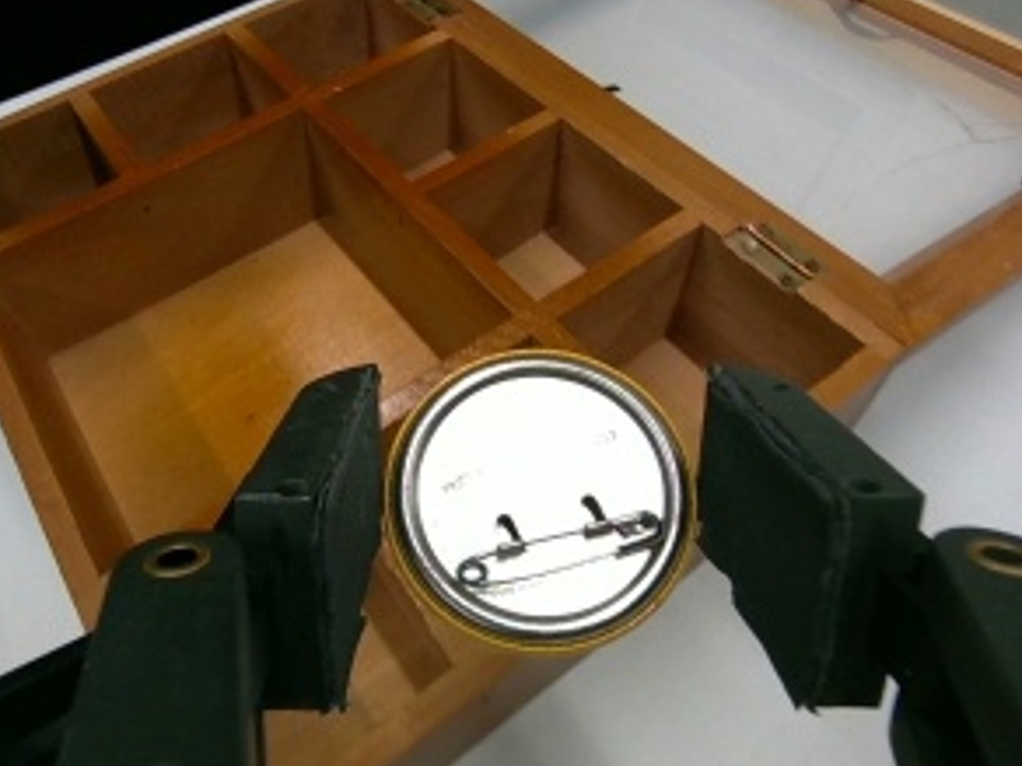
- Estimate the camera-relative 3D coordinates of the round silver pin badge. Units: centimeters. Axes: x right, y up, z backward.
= (0.7, -1.4, -9.1)
